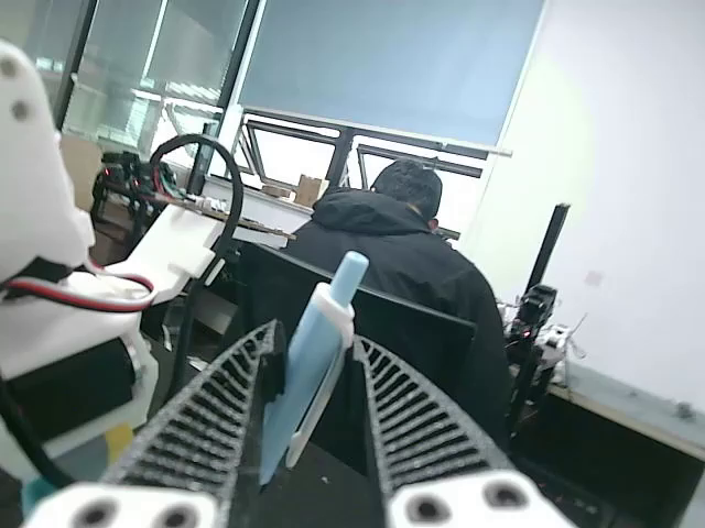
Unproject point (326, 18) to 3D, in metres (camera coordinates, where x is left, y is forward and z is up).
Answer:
(0.117, 2.953, 1.423)

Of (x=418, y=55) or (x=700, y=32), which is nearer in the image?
(x=700, y=32)

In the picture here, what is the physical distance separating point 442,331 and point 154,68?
3036mm

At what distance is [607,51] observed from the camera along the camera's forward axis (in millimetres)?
2001

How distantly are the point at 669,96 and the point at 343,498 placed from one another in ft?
6.595

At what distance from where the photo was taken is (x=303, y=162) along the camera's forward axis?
9.476 ft

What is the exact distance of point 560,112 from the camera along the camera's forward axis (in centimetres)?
208.5

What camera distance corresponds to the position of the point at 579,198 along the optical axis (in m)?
1.998

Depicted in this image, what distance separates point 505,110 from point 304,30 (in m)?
1.451

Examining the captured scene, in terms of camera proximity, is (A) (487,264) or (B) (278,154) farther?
(B) (278,154)

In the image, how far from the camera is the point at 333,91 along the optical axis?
2.862m

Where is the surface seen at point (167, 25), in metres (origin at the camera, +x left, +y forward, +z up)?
(1.099, 3.093, 1.442)

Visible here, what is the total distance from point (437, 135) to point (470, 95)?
23.4 cm

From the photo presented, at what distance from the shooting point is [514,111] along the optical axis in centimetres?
220.2

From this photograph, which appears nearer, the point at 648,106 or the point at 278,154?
the point at 648,106

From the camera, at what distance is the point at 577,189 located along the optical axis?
79.04 inches

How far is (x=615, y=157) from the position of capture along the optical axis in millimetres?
1939
